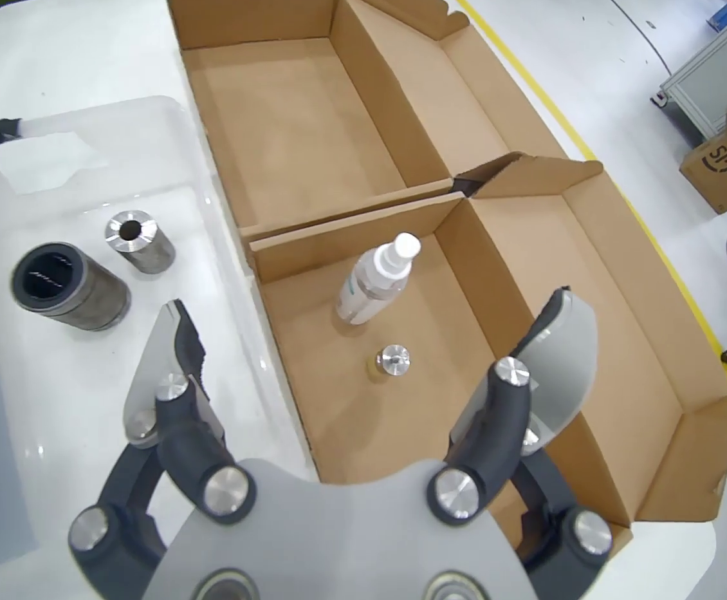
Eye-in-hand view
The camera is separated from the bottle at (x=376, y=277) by 20.4 cm.
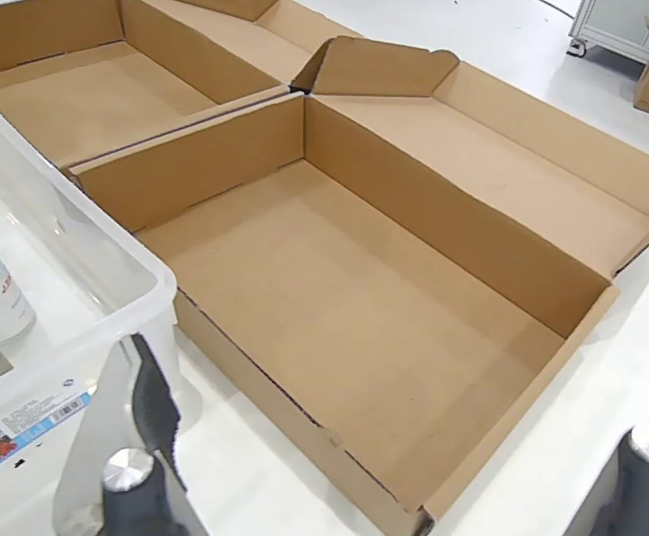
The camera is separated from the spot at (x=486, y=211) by 35.9 cm.
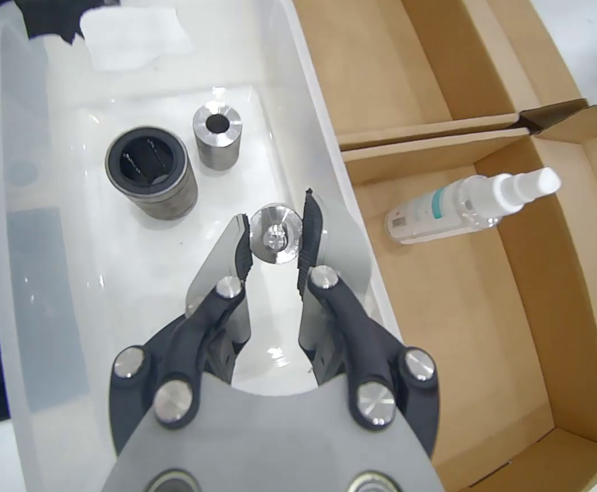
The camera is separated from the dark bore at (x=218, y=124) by 20.3 cm.
